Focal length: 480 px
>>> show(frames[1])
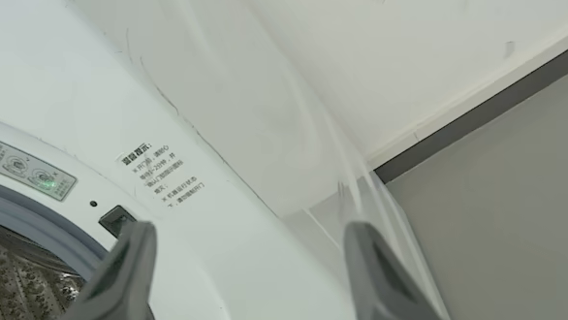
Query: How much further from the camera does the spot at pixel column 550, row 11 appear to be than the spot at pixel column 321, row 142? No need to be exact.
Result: approx. 250 mm
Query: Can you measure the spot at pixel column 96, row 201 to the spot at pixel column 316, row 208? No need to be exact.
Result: approx. 181 mm
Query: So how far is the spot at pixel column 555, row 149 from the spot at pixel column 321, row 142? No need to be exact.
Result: approx. 429 mm
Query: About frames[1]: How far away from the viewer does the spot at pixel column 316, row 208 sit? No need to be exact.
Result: approx. 409 mm
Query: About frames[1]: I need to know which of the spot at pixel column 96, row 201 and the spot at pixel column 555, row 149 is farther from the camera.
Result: the spot at pixel column 555, row 149
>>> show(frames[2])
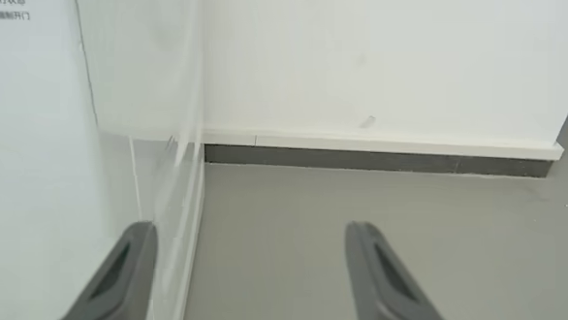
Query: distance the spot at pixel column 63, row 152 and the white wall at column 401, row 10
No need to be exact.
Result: approx. 690 mm
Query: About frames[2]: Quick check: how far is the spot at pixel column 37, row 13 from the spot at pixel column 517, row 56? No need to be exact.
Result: approx. 833 mm
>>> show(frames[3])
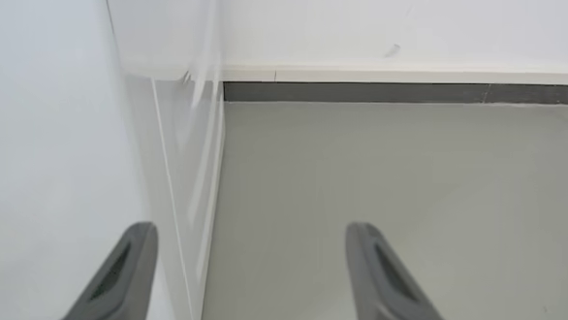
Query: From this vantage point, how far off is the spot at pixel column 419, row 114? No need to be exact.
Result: approx. 933 mm
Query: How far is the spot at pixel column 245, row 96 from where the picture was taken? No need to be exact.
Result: approx. 954 mm
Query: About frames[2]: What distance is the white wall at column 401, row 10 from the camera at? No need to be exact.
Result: approx. 815 mm
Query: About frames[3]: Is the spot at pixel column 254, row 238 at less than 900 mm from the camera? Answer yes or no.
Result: yes
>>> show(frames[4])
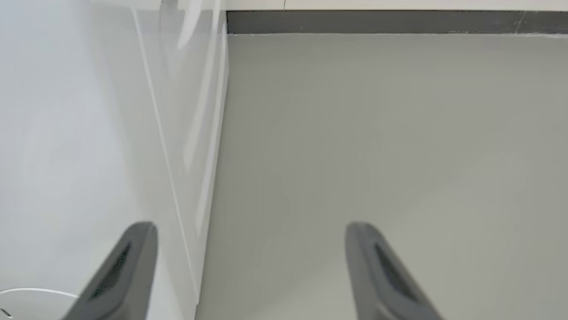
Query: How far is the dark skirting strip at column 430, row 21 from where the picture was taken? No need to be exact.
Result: approx. 854 mm
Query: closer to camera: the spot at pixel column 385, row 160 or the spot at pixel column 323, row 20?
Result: the spot at pixel column 385, row 160
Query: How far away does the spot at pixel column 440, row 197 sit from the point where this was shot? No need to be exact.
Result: approx. 623 mm
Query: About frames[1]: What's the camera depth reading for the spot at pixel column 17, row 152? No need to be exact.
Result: approx. 302 mm
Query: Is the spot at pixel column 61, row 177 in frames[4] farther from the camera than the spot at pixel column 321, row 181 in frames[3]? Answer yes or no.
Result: no
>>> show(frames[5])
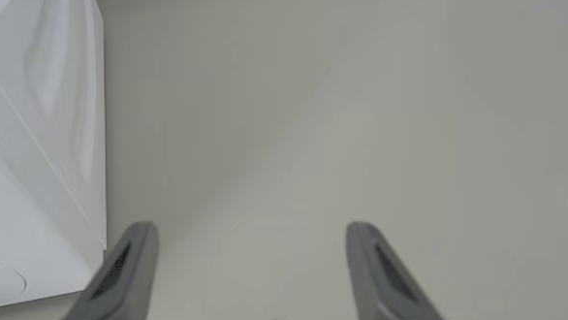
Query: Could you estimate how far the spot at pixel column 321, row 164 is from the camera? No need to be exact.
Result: approx. 580 mm
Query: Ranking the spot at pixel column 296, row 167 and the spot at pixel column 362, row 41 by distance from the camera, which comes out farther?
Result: the spot at pixel column 362, row 41
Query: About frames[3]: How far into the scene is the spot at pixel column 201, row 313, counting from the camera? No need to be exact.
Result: approx. 559 mm
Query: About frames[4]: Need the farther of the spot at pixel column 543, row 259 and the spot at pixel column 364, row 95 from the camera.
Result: the spot at pixel column 364, row 95
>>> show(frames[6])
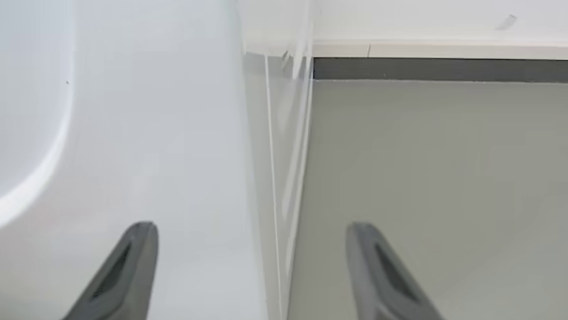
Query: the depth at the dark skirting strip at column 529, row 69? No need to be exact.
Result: approx. 839 mm
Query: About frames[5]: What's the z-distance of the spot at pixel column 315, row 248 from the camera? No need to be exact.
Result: approx. 510 mm
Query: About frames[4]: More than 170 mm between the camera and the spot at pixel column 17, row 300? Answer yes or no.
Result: yes
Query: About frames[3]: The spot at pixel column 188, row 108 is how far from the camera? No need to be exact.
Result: approx. 458 mm
